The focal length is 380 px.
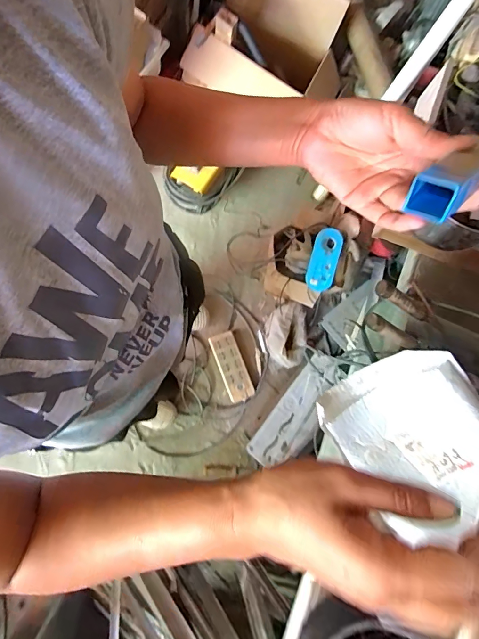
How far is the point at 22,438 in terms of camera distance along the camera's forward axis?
9.31 inches

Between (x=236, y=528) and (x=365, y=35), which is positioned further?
(x=365, y=35)

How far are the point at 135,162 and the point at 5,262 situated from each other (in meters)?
0.108

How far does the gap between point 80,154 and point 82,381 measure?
155 millimetres

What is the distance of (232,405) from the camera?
4.462ft

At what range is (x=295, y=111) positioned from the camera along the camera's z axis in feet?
1.024

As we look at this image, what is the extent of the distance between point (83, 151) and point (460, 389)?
2.164ft

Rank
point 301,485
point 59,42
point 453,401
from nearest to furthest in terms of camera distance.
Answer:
point 59,42
point 301,485
point 453,401

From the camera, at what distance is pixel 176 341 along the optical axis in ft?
1.347

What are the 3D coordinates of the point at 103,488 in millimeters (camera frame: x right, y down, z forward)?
(-119, 140, 329)

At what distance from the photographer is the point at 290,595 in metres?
1.167

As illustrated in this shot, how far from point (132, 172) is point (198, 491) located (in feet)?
0.749

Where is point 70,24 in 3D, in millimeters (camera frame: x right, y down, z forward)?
(-83, -146, 155)

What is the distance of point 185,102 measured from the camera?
34.1 cm

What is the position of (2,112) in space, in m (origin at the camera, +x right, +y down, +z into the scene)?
(-0.113, -0.099, 0.150)

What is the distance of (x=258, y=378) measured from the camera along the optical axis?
4.419 ft

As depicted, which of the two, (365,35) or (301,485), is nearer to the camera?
(301,485)

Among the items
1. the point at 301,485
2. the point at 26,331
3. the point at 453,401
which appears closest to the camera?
the point at 26,331

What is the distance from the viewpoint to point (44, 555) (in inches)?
11.68

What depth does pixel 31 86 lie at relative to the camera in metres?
0.156

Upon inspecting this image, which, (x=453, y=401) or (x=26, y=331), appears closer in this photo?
(x=26, y=331)

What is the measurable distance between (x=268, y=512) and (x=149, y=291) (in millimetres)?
198

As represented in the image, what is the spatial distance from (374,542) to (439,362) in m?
0.482
